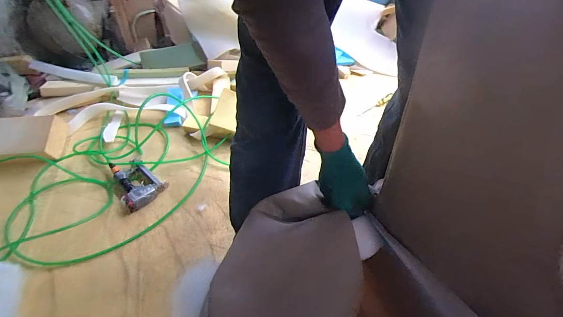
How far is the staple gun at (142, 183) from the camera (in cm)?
97.6
